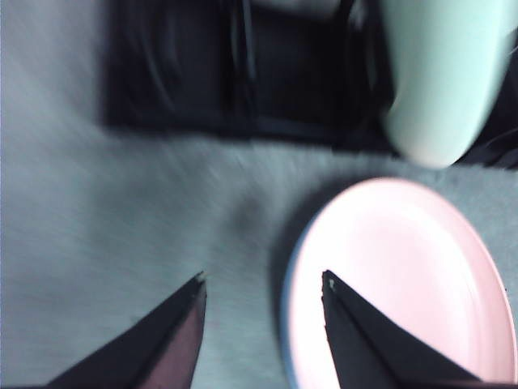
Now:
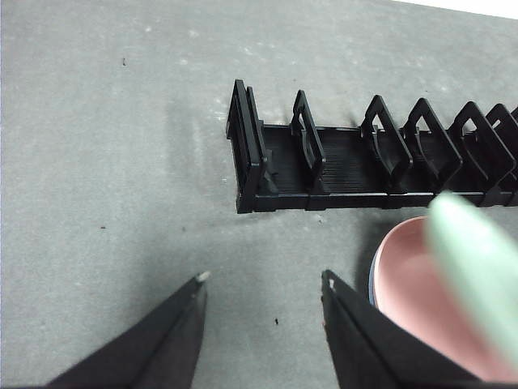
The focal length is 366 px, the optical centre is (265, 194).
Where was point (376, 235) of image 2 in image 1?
[315, 194]
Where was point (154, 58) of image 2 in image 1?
out of view
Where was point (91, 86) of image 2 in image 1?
out of view
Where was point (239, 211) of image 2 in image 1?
[105, 134]
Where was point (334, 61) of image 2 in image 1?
out of view
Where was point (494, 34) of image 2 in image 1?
out of view
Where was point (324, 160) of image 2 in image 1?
[252, 70]
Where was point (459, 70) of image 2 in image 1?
out of view
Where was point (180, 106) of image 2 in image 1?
out of view
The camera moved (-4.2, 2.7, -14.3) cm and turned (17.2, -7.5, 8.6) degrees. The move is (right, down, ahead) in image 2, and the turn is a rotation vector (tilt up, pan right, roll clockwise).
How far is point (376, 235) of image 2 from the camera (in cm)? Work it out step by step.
Match in image 1: (315, 194)
Lens distortion: small
Corrected for the turn = (315, 194) rotated by (-17.2, 7.5, -8.6) degrees = (377, 297)
Parallax in y = 297 - 235 = 62 px
Pixels from centre = 297 - 194 = 103 px
Depth = (focal length * move down - pixels from centre * move ahead) / parallax = (366 * 2.7 - 103 * (-14.3)) / 62 = (988.2 - (-1472.9)) / 62 = 2461.1 / 62 = 39.7 cm
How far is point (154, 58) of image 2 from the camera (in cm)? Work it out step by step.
Match in image 1: out of view, so can't triangulate
Estimated depth: about 49.5 cm
